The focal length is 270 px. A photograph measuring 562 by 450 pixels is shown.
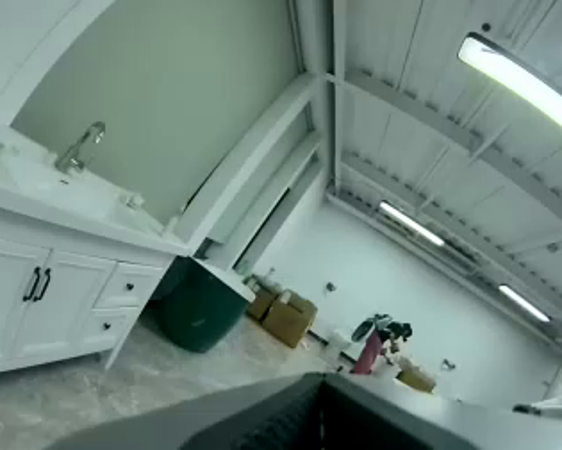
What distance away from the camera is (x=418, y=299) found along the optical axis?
415.3 cm

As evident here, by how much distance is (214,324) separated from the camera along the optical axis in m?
1.871

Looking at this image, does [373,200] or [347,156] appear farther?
[373,200]

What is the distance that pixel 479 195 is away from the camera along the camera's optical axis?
267.5 cm

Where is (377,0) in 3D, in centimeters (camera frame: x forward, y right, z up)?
(162.9, 65.4, 170.2)

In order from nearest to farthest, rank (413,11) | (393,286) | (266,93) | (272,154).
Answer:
(413,11)
(266,93)
(272,154)
(393,286)

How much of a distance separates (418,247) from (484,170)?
2186mm

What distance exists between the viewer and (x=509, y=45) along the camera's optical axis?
118.8 cm

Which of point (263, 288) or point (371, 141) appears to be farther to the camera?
point (263, 288)

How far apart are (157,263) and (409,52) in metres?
2.333

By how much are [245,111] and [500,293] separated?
484.6cm

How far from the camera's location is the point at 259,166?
9.547ft

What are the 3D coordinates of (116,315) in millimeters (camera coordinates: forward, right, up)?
(1118, -755, -393)

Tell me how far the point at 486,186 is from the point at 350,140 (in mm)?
1910

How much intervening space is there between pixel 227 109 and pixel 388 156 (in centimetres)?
230.3

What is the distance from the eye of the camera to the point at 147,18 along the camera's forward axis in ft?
3.583

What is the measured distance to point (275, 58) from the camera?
2051mm

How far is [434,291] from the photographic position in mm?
4111

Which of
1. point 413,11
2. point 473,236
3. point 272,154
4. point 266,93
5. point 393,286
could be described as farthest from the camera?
point 393,286

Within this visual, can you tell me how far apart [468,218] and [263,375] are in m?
3.305

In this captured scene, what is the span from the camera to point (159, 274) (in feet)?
4.155

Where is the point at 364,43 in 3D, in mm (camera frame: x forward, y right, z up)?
(2080, 688, 1622)
